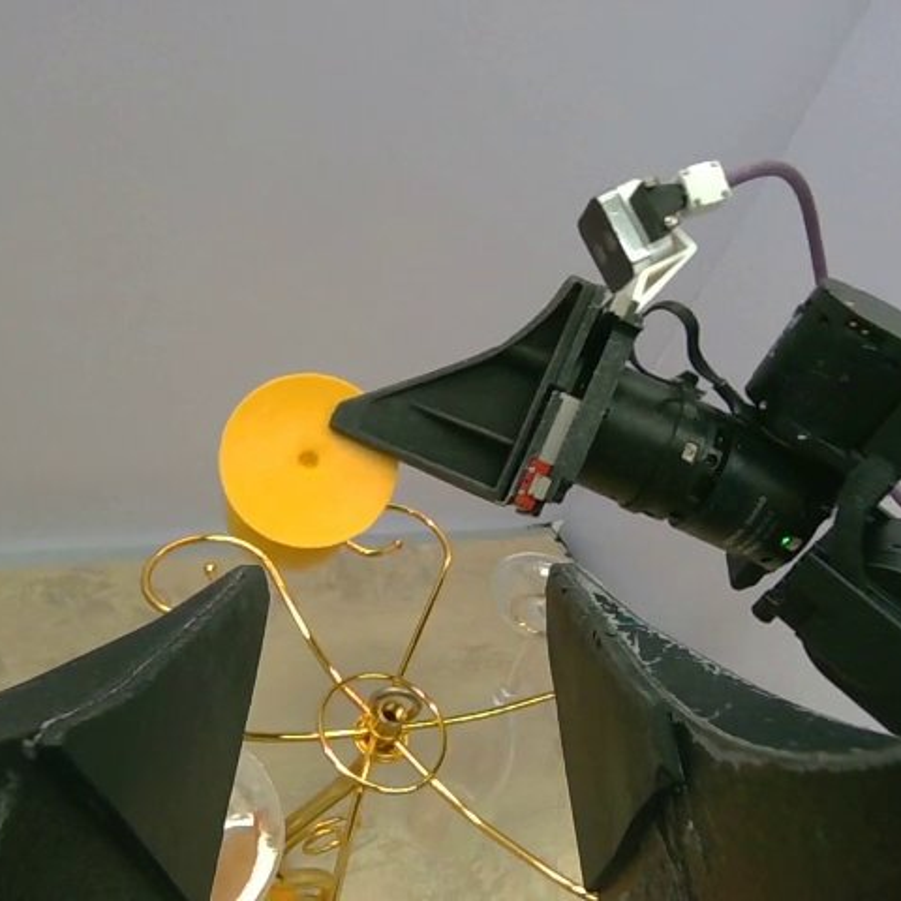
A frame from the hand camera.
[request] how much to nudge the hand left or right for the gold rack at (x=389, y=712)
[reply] left: 1.5 cm
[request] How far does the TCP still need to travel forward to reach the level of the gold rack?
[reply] roughly 4.5 cm
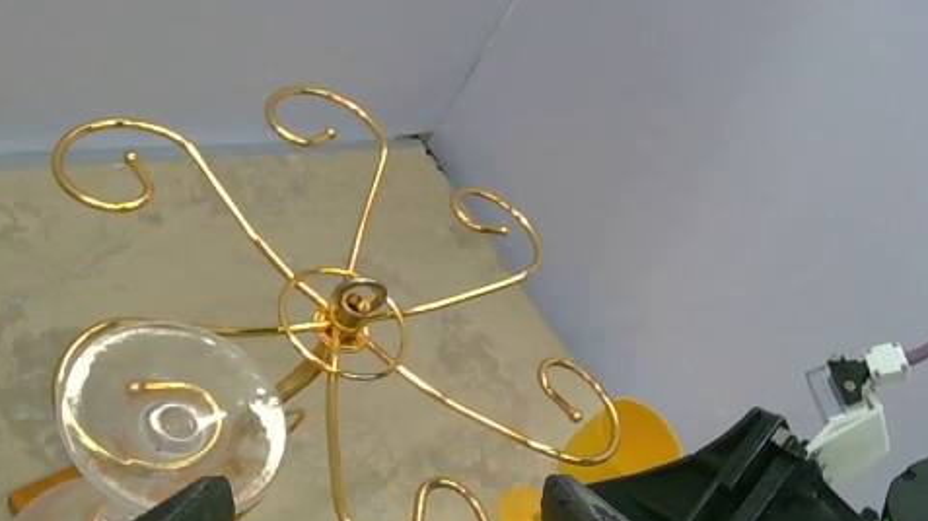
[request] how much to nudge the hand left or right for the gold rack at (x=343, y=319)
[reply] left: 2.5 cm
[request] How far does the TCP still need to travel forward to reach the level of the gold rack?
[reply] roughly 13.8 cm
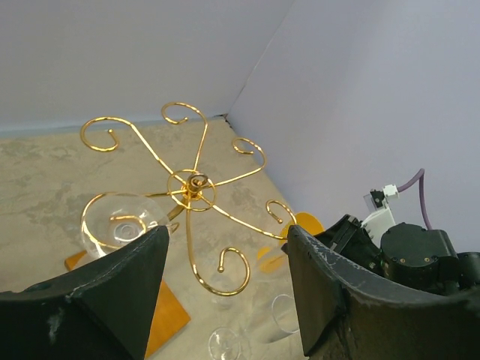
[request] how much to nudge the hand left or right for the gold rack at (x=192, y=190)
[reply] left: 4.7 cm
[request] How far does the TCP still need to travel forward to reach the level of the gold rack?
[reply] roughly 12.6 cm
